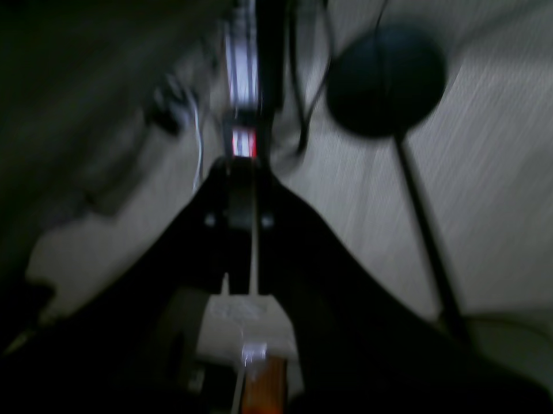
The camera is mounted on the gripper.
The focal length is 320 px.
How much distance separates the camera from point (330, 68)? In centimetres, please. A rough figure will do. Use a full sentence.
The depth of point (330, 68) is 61 centimetres.
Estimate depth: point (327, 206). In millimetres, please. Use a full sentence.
The estimated depth of point (327, 206) from the camera is 849 millimetres.
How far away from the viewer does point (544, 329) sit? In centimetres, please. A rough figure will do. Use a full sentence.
Seen from the camera, point (544, 329) lies at a depth of 111 centimetres.
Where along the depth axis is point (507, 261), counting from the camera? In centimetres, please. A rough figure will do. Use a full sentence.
Point (507, 261) sits 92 centimetres from the camera.
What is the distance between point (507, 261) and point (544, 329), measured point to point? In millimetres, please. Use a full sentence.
Between point (507, 261) and point (544, 329), the distance is 404 millimetres.
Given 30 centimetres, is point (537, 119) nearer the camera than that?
No
